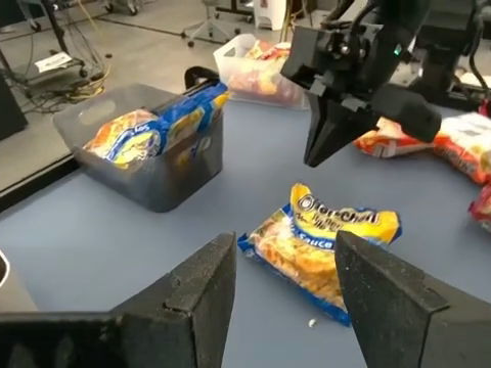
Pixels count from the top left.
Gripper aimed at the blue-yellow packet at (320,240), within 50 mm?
No.
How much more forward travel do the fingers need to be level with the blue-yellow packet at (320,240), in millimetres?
167 mm.
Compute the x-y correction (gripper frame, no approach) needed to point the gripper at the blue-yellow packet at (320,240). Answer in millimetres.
47 mm to the right; 91 mm down.
